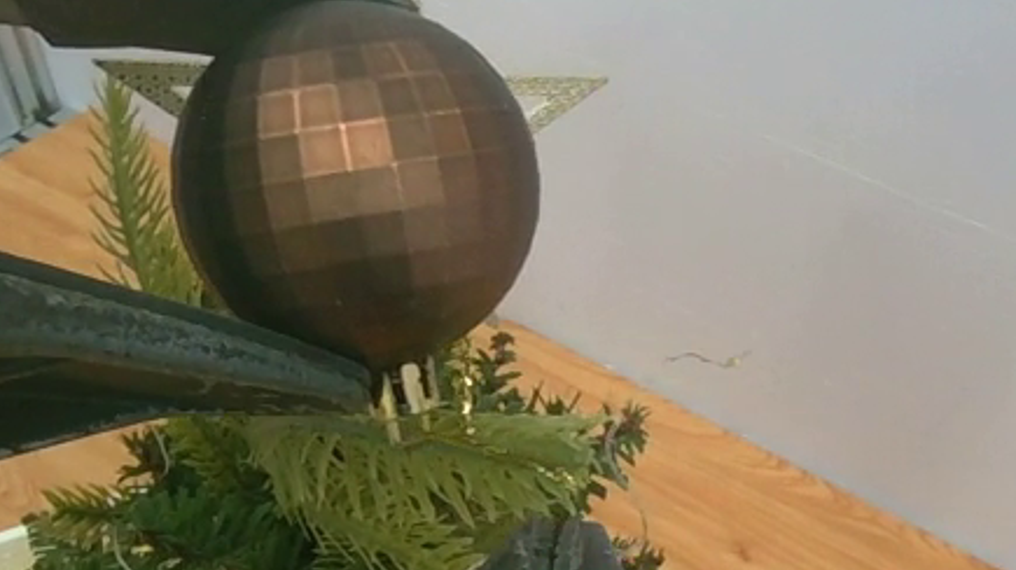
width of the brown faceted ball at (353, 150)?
around 45 mm

